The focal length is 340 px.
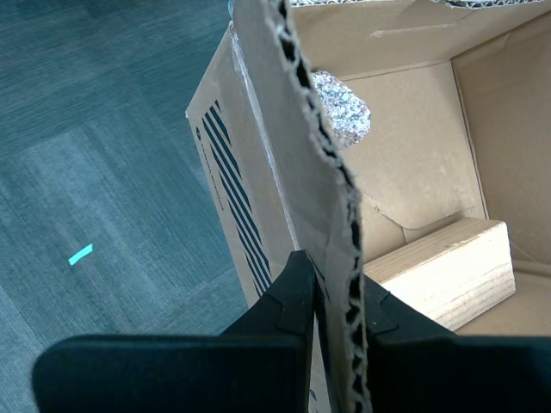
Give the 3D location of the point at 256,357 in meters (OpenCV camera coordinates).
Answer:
(-0.003, 0.015, 0.034)

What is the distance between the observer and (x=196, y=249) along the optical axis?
285 mm

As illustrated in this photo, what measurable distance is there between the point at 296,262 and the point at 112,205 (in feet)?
0.744

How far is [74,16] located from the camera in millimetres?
284

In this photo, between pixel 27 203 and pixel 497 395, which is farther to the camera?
pixel 27 203

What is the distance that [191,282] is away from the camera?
27.9cm

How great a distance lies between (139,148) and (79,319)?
142 mm

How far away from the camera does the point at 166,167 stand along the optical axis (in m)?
0.289

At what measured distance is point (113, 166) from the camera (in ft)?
0.903

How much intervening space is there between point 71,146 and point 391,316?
0.942 feet

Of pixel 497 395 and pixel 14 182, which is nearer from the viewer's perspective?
pixel 497 395

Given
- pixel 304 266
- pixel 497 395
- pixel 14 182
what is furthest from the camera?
pixel 14 182

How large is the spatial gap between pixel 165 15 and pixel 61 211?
0.198m

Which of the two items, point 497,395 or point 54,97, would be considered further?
point 54,97

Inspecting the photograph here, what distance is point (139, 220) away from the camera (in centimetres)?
27.5

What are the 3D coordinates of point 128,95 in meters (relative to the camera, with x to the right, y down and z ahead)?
(-0.132, -0.100, 0.289)

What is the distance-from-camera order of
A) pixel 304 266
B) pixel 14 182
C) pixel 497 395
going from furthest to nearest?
pixel 14 182 > pixel 304 266 > pixel 497 395

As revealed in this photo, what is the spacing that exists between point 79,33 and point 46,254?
187 millimetres

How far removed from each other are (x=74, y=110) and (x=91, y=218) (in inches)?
3.56

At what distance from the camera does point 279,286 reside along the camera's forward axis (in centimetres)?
7.6

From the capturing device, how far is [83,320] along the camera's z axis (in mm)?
251

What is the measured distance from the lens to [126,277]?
265mm

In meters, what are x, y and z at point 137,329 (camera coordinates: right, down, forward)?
(-0.112, 0.092, 0.262)
